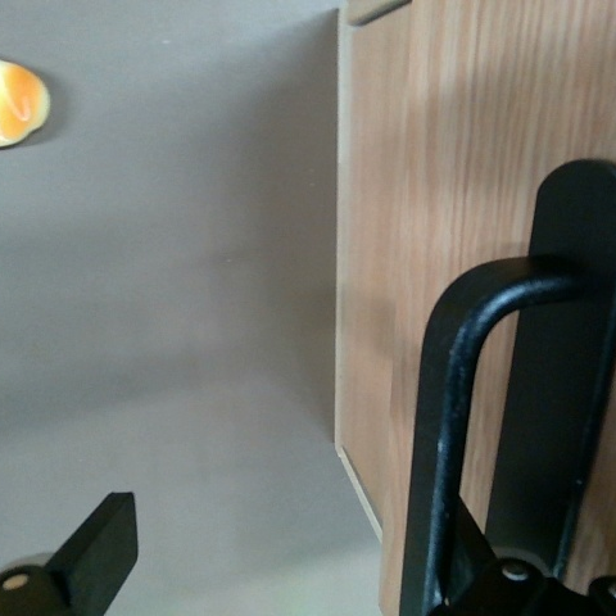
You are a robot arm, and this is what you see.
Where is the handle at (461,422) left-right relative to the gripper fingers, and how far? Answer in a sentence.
It comes to 46 mm right.
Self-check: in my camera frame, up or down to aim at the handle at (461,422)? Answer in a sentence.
The answer is up.
